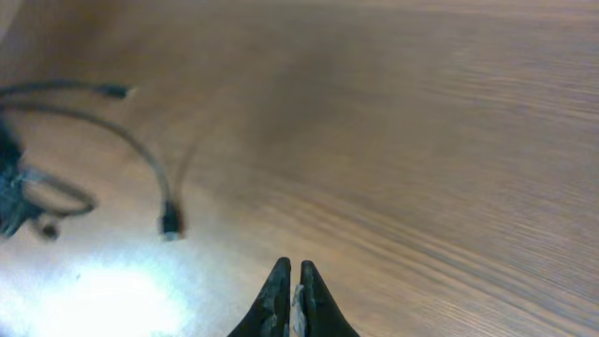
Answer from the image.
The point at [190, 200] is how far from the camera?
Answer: 38.5 cm
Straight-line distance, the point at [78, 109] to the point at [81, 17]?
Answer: 20.8 cm
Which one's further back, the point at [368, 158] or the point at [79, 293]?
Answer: The point at [79, 293]
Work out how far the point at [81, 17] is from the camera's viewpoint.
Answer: 57.9 cm
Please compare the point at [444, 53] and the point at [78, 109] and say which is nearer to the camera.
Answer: The point at [444, 53]
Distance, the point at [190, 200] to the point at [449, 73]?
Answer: 33.2 cm
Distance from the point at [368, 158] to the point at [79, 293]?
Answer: 42.3 cm
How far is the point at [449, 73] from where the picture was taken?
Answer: 31.2 cm
